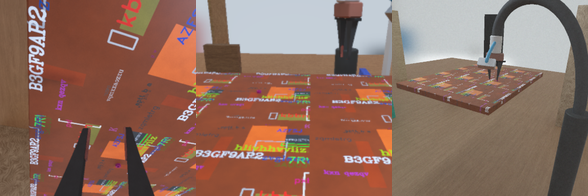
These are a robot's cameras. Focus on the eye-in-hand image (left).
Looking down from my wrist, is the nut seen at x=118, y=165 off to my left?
No
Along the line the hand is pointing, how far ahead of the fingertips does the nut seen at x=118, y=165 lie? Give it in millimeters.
Around 59 mm to go.
